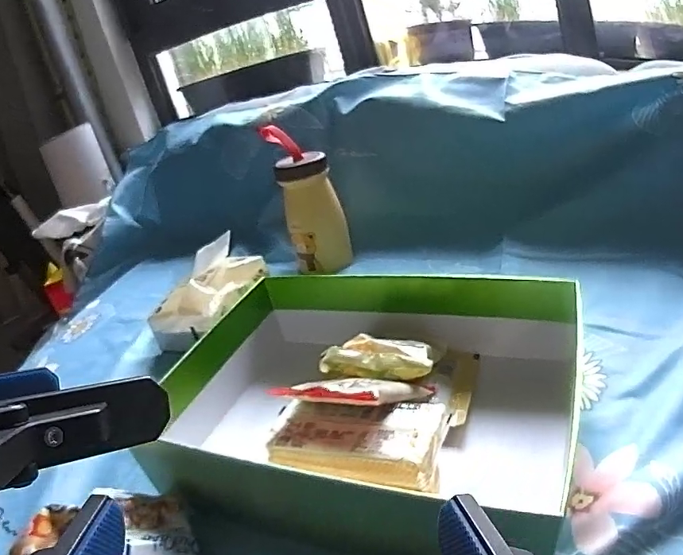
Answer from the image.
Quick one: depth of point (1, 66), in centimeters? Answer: About 123.2 centimeters
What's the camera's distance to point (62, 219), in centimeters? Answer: About 86.5 centimeters
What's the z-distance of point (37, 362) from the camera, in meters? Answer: About 0.551 meters
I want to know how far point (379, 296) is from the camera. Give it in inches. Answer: About 15.8 inches
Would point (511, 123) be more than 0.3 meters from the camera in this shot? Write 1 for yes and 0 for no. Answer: 1
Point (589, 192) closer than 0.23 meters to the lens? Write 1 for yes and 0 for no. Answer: 0
